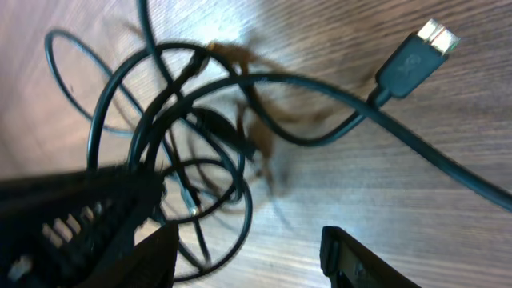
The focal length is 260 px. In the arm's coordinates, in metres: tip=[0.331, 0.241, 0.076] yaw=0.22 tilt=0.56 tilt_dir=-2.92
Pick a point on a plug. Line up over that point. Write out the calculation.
Plug: pixel (420, 55)
Spot straight below the gripper: (328, 150)
Offset right in the picture ≈ 0.038 m
Offset up in the picture ≈ 0.062 m
Picture right, in the arm's axes = (cos(yaw), sin(yaw)) = (cos(0.22), sin(0.22)) = (0.976, 0.218)
Picture up, in the arm's axes = (-sin(yaw), cos(yaw)) = (-0.218, 0.976)
Move = offset right × picture right + offset up × picture up = 0.038 × (0.976, 0.218) + 0.062 × (-0.218, 0.976) = (0.024, 0.069) m
Target = tip + move = (0.331, 0.241) + (0.024, 0.069) = (0.355, 0.310) m
Length of the move = √(0.024² + 0.069²) = 0.073 m
Already lined up (within 0.02 m)? 0.073 ≥ 0.02, so no
